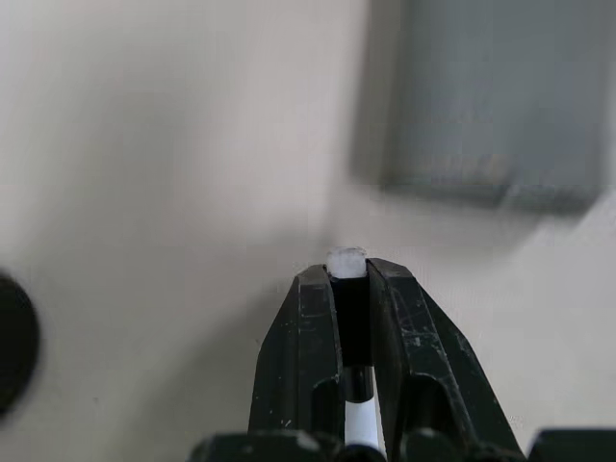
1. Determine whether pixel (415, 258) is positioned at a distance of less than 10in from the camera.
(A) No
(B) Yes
B
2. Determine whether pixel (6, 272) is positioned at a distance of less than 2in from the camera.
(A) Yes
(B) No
B
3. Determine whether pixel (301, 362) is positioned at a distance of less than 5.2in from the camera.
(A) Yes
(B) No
A
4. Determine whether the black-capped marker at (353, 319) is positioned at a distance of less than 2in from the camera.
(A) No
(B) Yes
A
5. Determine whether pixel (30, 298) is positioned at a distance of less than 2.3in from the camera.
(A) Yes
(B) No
B
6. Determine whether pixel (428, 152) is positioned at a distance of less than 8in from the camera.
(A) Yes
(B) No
A
